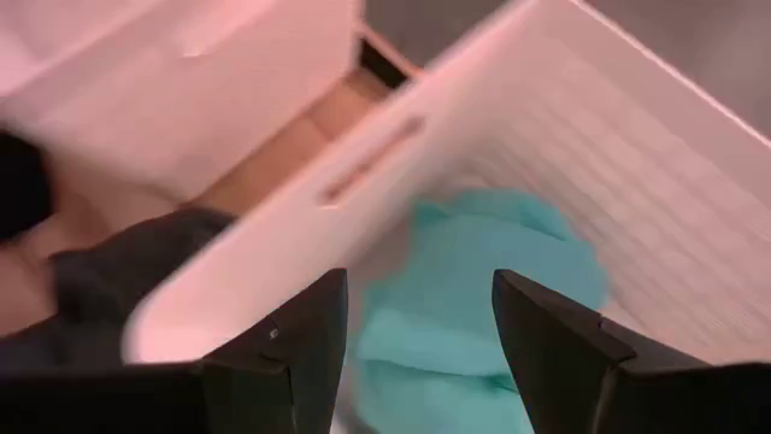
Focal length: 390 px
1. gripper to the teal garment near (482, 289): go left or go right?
right
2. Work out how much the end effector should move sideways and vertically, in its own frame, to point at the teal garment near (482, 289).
right: 2.2 inches and down: 3.7 inches
